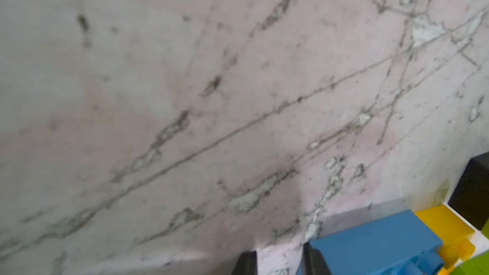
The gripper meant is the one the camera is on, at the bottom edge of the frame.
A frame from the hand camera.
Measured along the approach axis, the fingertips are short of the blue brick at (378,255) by 10 millimetres.
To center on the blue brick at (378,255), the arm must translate right.
